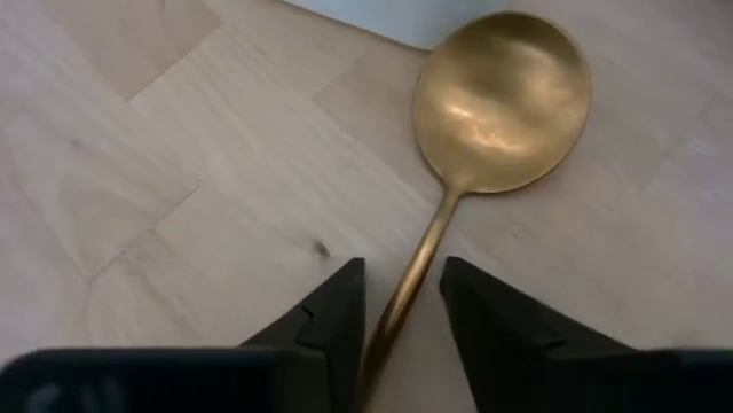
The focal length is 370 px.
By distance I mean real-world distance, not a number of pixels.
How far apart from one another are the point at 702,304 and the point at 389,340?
0.267 feet

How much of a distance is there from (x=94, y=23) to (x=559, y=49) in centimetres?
12.6

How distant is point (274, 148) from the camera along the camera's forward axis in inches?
3.76

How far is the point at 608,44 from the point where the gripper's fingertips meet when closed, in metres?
0.092

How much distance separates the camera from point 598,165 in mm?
101

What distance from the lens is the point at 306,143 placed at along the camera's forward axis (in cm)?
9.7

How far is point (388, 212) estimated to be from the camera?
9.6 centimetres

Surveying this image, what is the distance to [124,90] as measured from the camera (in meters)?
0.095

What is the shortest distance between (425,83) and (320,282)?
61 mm

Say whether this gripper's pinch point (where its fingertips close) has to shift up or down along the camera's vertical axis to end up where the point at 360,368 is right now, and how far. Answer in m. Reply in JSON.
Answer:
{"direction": "down", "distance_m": 0.019}

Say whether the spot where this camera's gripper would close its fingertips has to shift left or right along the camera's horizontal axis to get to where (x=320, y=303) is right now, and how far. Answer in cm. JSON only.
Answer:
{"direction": "left", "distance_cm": 2.0}

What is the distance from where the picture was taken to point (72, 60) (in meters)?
0.096

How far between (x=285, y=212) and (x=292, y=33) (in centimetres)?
5.1

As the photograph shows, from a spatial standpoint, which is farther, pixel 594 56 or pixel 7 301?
pixel 594 56

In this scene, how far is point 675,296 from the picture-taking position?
95mm

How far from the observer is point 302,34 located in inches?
4.09

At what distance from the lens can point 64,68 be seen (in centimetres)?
9.5

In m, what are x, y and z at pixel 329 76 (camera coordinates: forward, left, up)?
(0.102, 0.011, 0.036)

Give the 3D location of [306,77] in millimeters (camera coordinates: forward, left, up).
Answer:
(101, 17, 35)

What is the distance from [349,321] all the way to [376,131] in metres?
0.051

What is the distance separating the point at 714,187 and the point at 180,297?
14.3 cm

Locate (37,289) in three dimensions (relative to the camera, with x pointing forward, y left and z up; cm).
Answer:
(8.4, 7.5, -1.8)

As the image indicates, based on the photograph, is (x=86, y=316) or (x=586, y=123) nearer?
(x=86, y=316)

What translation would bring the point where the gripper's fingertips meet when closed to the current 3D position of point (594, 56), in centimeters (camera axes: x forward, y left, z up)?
(0.0, -5.7, 6.3)
